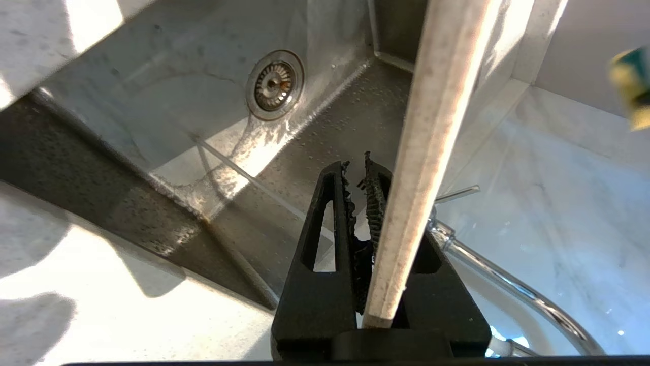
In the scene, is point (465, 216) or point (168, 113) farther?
point (465, 216)

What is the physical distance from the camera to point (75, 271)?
196mm

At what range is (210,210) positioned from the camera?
1.824ft

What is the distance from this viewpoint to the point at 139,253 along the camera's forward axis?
9.13 inches

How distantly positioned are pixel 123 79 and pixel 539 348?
0.657 metres

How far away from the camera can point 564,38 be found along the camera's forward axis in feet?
1.983

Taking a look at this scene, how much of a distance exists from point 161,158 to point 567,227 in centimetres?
65.1

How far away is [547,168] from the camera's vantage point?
591 mm

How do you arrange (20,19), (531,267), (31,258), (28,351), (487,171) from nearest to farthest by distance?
(20,19) < (31,258) < (28,351) < (531,267) < (487,171)

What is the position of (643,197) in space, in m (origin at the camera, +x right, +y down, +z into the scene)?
(0.533, 0.024, 0.534)

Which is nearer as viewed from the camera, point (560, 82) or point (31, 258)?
point (31, 258)

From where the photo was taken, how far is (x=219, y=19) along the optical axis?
0.414 m

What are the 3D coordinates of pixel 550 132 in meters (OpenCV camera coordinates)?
(0.438, -0.100, 0.622)

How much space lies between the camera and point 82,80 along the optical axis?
349 millimetres

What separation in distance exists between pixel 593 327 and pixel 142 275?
0.593 metres

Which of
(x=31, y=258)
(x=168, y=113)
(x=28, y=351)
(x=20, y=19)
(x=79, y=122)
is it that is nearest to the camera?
(x=20, y=19)

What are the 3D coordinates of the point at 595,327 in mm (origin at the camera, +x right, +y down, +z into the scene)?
(397, 210, 467)

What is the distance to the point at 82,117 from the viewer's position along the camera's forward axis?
362 mm

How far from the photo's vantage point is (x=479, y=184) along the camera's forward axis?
60.0 cm

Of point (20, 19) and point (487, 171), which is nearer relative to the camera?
point (20, 19)

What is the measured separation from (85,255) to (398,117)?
51.0 cm
